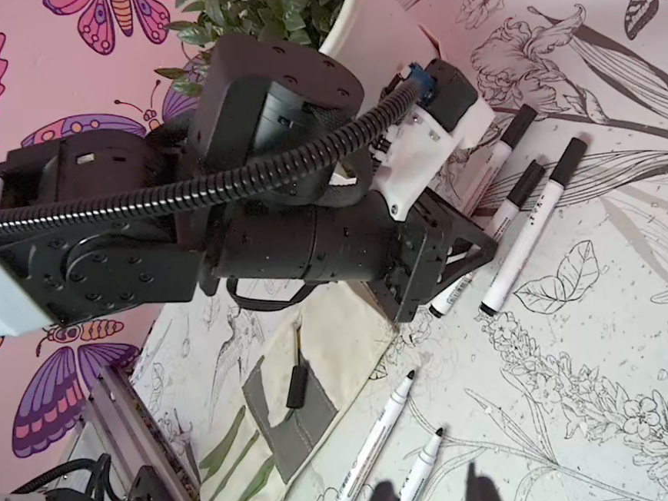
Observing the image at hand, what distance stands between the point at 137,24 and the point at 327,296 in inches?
17.94

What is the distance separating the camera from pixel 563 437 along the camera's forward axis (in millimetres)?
319

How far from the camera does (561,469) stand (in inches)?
12.40

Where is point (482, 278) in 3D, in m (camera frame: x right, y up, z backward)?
(0.117, -0.020, -0.394)

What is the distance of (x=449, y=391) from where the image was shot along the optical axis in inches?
15.40

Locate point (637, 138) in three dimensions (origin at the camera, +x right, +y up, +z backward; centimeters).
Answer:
(21.1, 7.3, -32.7)

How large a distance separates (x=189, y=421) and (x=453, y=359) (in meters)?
0.363

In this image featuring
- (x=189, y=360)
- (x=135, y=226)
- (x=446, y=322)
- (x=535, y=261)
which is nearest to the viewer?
(x=135, y=226)

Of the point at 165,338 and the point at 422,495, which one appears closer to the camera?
the point at 422,495

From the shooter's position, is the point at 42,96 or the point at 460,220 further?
the point at 42,96

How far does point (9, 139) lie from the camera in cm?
69.2

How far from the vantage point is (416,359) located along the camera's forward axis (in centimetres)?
42.1

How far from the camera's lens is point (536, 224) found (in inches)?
14.29

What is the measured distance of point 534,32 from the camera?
417 mm

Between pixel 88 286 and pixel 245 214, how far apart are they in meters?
0.073

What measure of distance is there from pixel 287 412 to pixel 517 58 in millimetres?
364

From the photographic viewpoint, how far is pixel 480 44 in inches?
18.15

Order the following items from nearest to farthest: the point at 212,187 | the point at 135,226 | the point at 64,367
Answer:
the point at 212,187 → the point at 135,226 → the point at 64,367

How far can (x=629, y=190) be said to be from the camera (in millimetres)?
323

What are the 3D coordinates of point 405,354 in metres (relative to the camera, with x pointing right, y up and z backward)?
(0.061, -0.080, -0.431)

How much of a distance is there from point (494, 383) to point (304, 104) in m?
0.235

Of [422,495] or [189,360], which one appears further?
[189,360]

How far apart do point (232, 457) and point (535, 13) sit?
0.482 m
